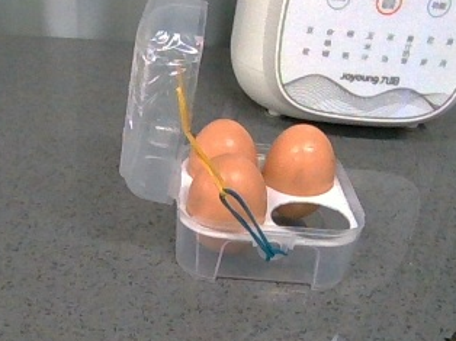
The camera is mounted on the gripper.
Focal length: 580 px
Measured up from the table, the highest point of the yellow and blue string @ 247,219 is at 11 cm.
